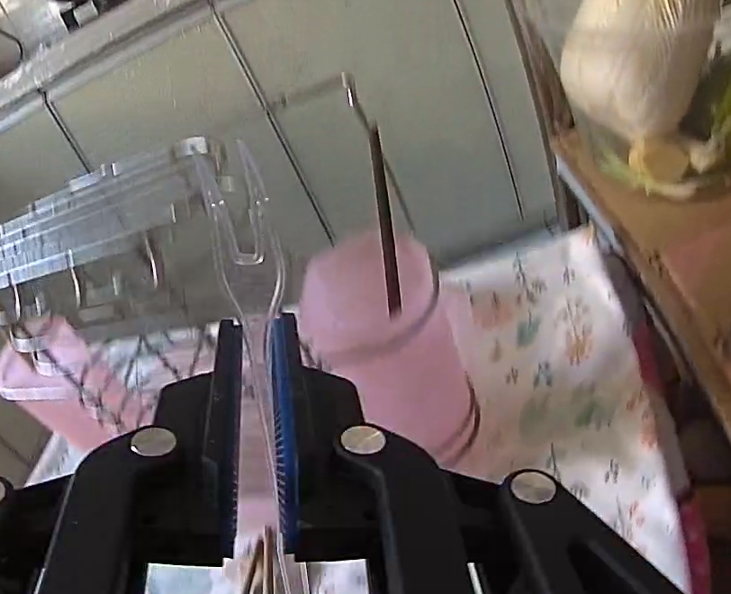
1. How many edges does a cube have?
A cube has 12 edges.
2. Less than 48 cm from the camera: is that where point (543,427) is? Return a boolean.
true
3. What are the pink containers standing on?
A white patterned cloth
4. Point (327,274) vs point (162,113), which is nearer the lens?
point (327,274)
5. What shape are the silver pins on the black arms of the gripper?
The silver pins have round, flat heads.
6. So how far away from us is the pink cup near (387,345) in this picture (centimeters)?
21.8 cm
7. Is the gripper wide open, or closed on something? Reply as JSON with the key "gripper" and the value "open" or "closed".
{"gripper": "closed"}
